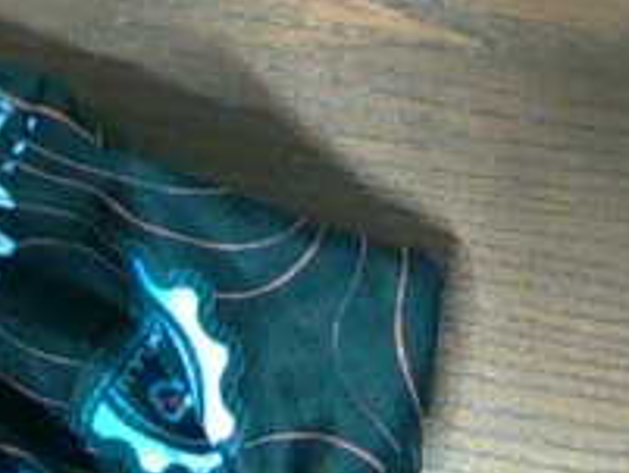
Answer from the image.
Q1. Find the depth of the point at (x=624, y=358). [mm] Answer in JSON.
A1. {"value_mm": 232}

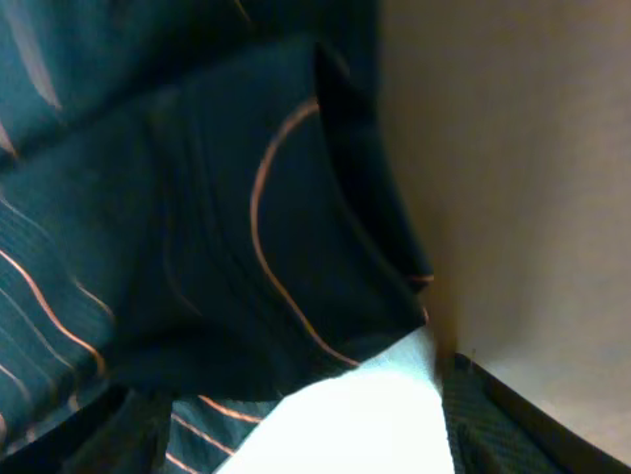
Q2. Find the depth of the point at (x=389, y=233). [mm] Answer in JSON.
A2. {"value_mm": 87}

